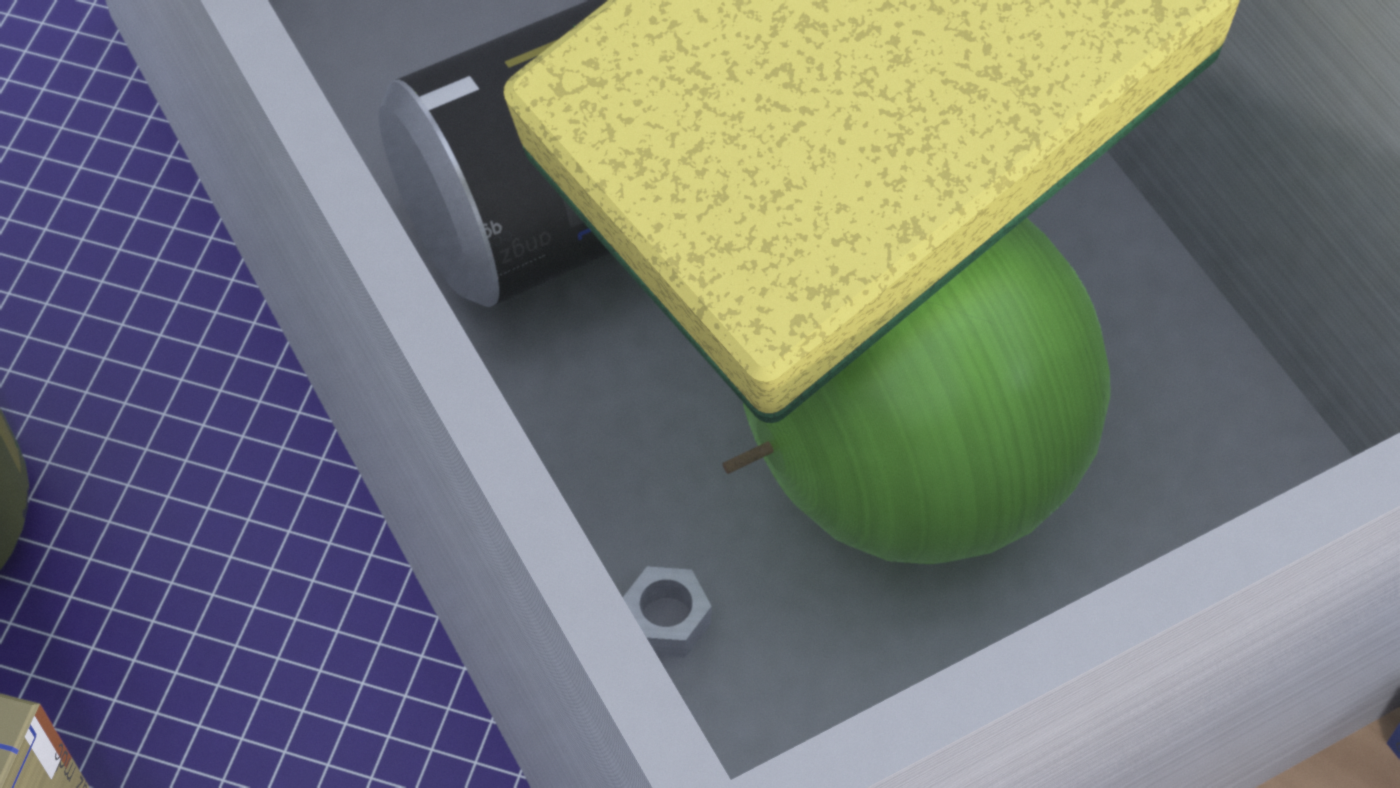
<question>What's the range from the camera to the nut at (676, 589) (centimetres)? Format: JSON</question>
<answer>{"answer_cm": 47.3}</answer>
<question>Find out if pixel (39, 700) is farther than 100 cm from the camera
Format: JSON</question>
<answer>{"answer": false}</answer>
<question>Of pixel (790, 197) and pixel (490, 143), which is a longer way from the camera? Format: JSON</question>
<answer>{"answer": "pixel (490, 143)"}</answer>
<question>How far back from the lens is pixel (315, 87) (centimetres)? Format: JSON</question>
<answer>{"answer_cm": 39.9}</answer>
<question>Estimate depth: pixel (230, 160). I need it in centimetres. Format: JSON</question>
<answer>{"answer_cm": 46.9}</answer>
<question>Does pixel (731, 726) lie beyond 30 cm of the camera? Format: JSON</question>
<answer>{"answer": true}</answer>
